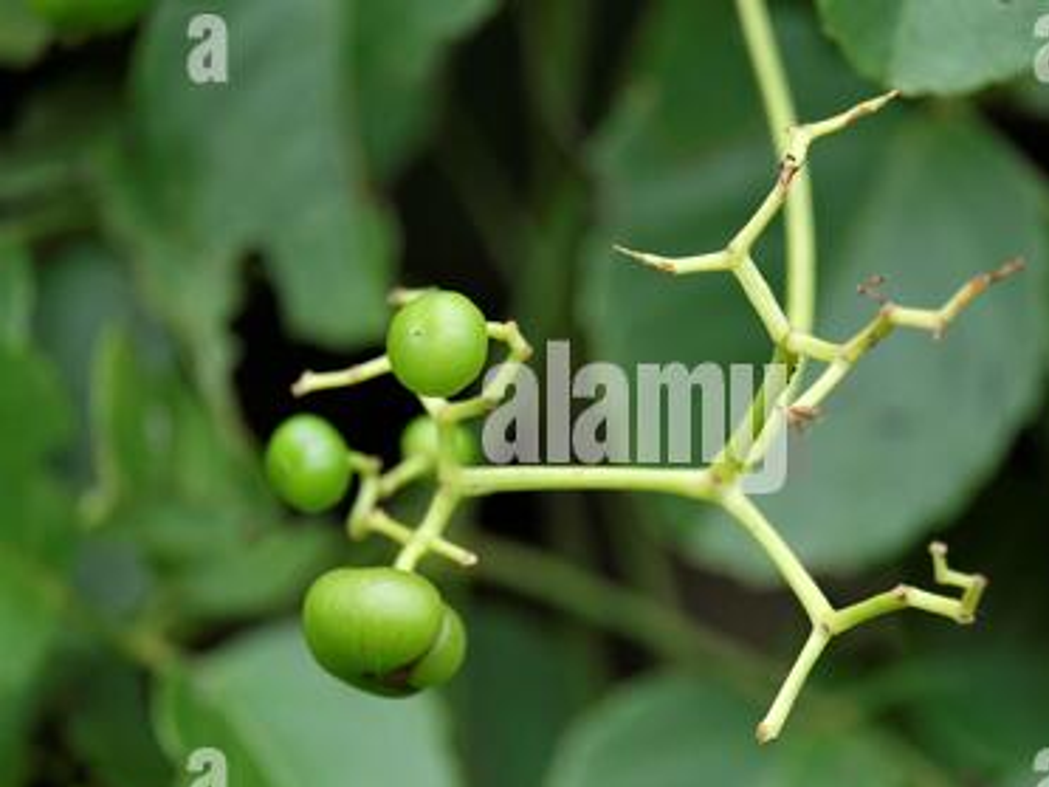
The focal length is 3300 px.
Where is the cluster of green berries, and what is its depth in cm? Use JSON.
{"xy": [320, 475], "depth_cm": 24.3}
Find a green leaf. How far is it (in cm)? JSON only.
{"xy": [714, 777], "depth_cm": 29.0}
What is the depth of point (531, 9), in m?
0.326
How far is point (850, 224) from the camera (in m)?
0.296
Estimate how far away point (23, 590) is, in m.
0.276
